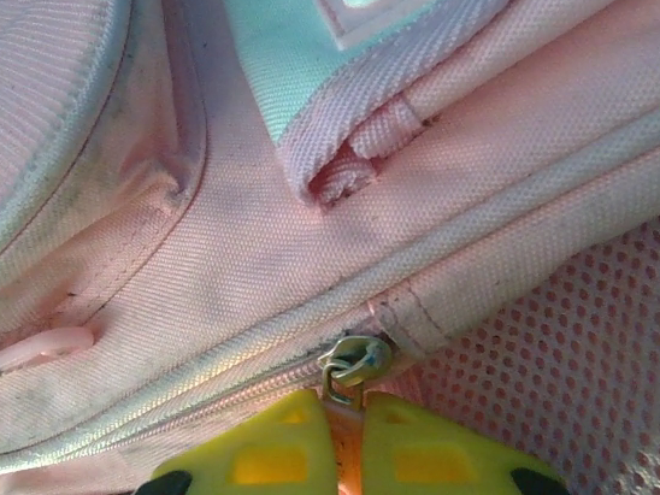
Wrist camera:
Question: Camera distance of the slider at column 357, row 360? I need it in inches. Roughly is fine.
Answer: 3 in

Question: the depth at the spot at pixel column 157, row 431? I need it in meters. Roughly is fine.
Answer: 0.10 m

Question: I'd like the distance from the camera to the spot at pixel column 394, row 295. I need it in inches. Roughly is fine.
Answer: 3 in

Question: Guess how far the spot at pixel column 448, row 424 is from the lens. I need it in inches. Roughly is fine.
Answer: 3 in

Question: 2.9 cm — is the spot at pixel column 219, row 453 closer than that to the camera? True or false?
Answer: false

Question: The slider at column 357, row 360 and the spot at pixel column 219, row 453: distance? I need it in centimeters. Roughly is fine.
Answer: 3 cm

